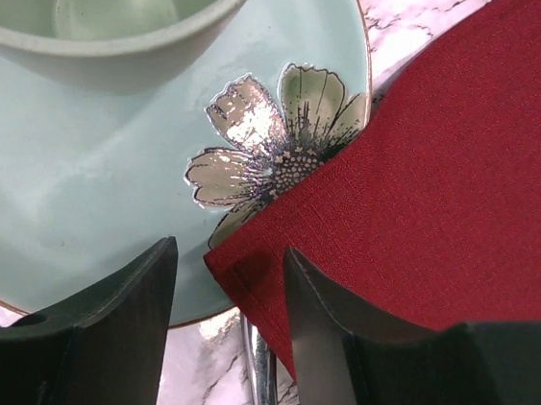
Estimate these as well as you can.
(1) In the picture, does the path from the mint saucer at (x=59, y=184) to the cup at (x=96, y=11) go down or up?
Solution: Up
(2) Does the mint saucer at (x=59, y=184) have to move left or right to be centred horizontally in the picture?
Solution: Right
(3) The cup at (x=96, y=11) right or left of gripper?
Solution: Left
